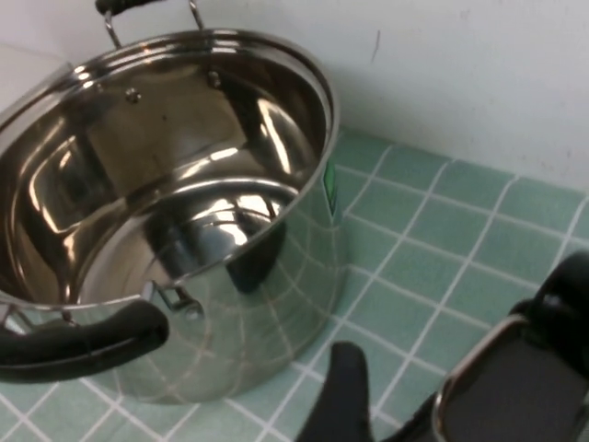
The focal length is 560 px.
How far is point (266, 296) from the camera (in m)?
0.296
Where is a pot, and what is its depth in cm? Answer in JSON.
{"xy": [172, 264], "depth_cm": 43.2}
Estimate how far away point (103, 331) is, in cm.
20.3
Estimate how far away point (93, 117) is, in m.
0.395
